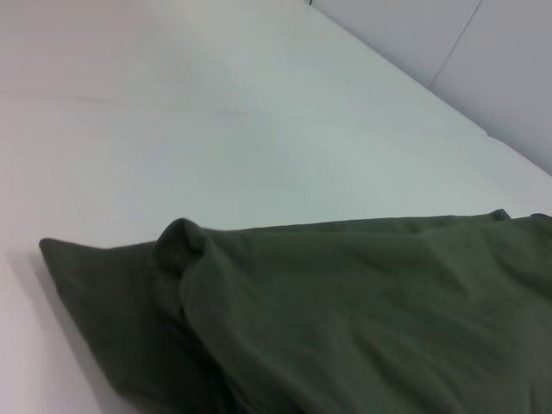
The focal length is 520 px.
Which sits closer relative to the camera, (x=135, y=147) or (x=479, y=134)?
(x=135, y=147)

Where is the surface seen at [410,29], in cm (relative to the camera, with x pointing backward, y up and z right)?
(-112.4, 38.4, 29.8)

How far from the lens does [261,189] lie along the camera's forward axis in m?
0.46

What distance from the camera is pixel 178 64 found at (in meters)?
0.62

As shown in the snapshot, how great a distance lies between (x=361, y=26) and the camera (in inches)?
47.56

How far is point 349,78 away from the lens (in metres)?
0.89

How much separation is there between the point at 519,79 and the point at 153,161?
2.630 feet

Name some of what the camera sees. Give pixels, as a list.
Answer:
- shirt (362,310)

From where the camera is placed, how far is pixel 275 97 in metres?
0.67

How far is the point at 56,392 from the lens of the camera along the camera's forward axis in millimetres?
235

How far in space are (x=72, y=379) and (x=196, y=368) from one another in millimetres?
60

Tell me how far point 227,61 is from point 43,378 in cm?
54.3

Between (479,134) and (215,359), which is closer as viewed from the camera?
(215,359)

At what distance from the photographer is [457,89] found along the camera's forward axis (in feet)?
3.48

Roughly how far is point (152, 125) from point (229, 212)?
0.13 m

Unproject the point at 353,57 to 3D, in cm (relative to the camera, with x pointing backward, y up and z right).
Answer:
(-103.5, 30.1, 16.3)

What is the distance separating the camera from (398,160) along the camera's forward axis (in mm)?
658

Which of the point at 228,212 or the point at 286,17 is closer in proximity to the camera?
the point at 228,212
